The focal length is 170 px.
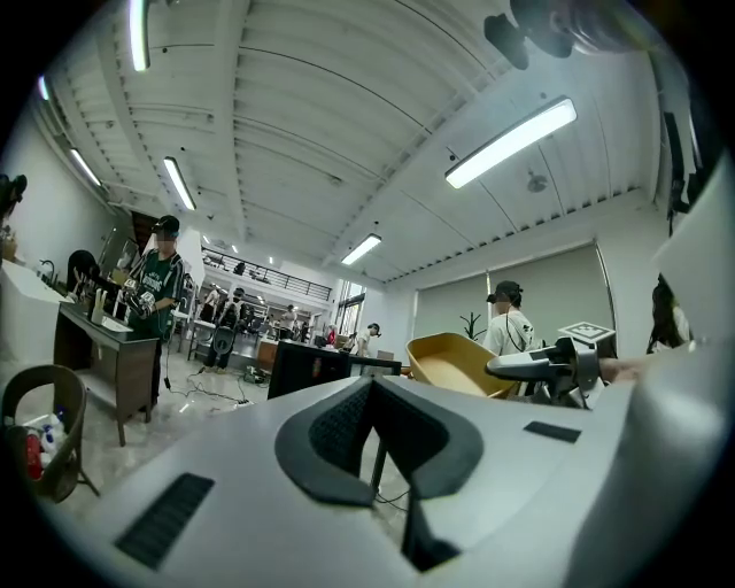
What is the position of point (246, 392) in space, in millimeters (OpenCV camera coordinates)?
(-1830, 1502, 2081)

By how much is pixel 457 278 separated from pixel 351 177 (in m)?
2.44

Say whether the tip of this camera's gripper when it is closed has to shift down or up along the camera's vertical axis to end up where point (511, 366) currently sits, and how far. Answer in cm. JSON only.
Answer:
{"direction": "down", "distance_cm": 2.9}

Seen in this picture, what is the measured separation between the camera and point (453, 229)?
2.30 meters

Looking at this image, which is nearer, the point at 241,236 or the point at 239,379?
the point at 239,379

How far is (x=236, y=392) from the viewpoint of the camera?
194.0 centimetres

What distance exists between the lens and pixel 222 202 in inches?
90.98

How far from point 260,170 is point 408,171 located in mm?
1824

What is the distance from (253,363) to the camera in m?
3.16

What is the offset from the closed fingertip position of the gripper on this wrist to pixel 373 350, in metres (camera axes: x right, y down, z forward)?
(0.150, 1.499, 4.365)

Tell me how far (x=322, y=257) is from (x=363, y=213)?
80.26 inches

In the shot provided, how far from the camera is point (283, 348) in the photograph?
2.636 feet

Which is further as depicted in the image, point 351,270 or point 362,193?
point 351,270

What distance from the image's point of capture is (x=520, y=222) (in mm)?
1794

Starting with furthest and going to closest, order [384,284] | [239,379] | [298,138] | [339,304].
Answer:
[339,304] > [384,284] > [239,379] > [298,138]

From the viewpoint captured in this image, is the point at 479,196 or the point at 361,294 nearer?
the point at 479,196

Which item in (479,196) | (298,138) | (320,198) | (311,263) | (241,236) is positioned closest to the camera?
(298,138)

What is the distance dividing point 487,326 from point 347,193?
2868 mm

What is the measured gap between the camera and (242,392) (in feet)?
6.65

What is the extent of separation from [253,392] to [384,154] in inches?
140.98

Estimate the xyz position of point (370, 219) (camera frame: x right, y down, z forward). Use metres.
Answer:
(0.037, -1.089, 2.467)

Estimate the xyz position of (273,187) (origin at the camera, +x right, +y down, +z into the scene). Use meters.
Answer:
(-1.303, -1.460, 2.015)

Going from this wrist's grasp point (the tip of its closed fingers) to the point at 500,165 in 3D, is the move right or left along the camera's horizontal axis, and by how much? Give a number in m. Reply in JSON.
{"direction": "right", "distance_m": 1.295}

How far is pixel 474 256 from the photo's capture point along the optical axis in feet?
8.72

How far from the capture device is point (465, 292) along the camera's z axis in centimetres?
293.7

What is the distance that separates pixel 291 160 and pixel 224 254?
17.499 ft

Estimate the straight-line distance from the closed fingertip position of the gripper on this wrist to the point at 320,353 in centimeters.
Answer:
85.2
